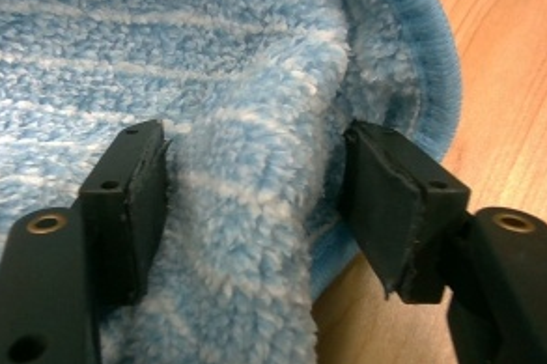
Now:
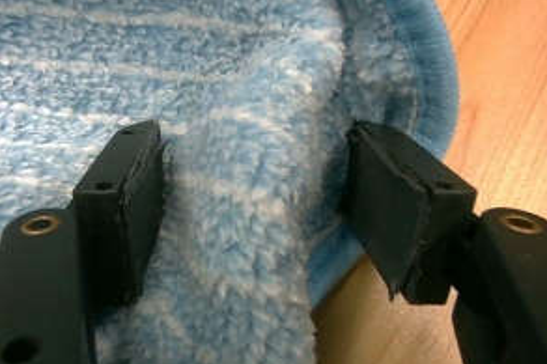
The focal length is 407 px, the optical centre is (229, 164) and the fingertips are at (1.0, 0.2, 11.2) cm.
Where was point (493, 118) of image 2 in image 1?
[497, 122]
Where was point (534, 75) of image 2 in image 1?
[538, 81]
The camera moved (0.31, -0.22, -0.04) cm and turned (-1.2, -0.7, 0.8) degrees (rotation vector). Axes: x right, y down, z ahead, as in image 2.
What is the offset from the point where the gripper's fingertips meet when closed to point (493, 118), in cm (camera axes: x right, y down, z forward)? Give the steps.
Same point in image 1: (497, 122)
Lens distortion: small, but the point shifts too little to triangulate reliably
Depth by eye ≈ 11.5 cm
Right of the camera = (x − centre x) × depth / focal length = (493 − 229) × 11.5 / 407 = 7.5 cm
Down from the camera = (y − centre y) × depth / focal length = (118 − 164) × 11.5 / 407 = -1.3 cm
From the fingertips = (right, down, depth) − fingertips = (7.5, -1.3, 11.5) − (1.0, 0.2, 11.2) = (6.5, -1.5, 0.3) cm
Between the fingers? no
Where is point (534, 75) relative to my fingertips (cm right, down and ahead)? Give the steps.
Same point in image 1: (538, 81)
Lens distortion: small
Corrected for the turn = (538, 81) rotated by (1.2, 0.7, -0.8) degrees = (546, 67)
Parallax in x = 546 − 534 = 12 px
Pixels from centre = 546 − 229 = 317 px
Depth = (focal length × move right − pixels from centre × move ahead) / parallax = (407 × 0.31 − 317 × (-0.04)) / 12 = (126.17 − (-12.68)) / 12 = 138.85 / 12 = 11.6 cm
Right of the camera = (x − centre x) × depth / focal length = (534 − 229) × 11.6 / 407 = 8.7 cm
Down from the camera = (y − centre y) × depth / focal length = (75 − 164) × 11.6 / 407 = -2.5 cm
From the fingertips = (right, down, depth) − fingertips = (8.7, -2.5, 11.6) − (1.0, 0.2, 11.2) = (7.7, -2.7, 0.4) cm
Between the fingers? no
